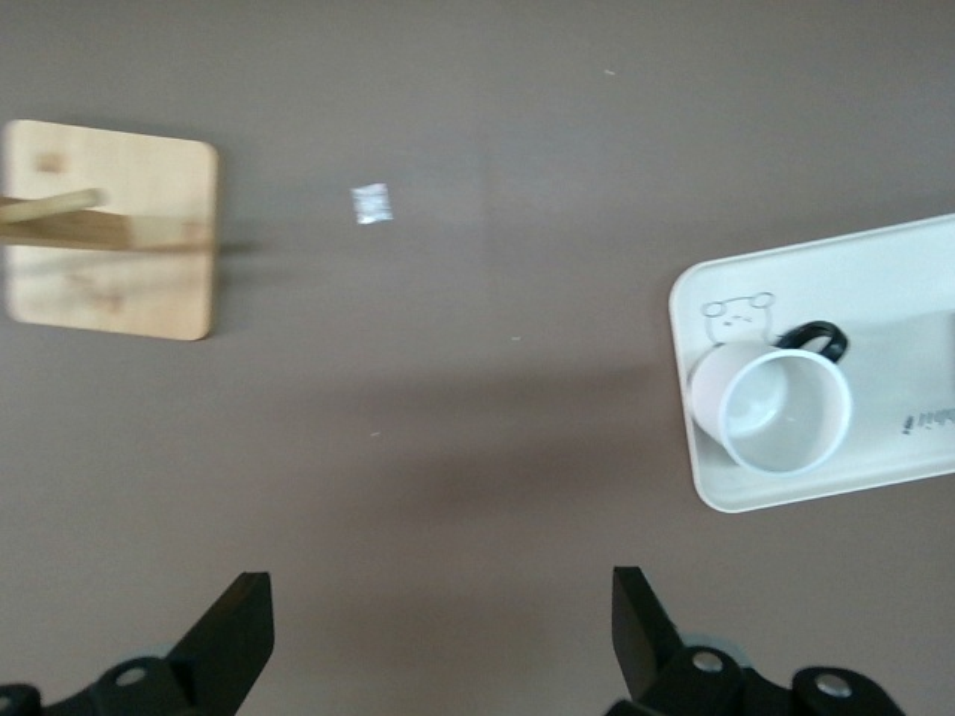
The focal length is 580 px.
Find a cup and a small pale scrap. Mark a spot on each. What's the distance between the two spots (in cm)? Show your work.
Cup: pixel (773, 403), depth ≈ 49.7 cm
Small pale scrap: pixel (373, 205), depth ≈ 46.9 cm
Offset in the image plane ≈ 37.7 cm
Depth offset = 49.7 - 46.9 = 2.8 cm
Straight-line distance = sqrt(offset in the image plane^2 + depth offset^2) = sqrt(37.7^2 + 2.8^2) = 37.8 cm
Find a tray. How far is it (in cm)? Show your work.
Location: (881, 282)
Edges: (805, 244), (850, 491)
Size in the image = sqrt((850 - 805)^2 + (491 - 244)^2) = 251 px
True size ≈ 22.1 cm
Distance from the camera = focal length * true size / size in the image = 580 * 22.1 / 251 = 51.1 cm
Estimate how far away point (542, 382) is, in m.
0.49
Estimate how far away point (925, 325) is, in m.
0.49
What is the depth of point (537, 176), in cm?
46.7
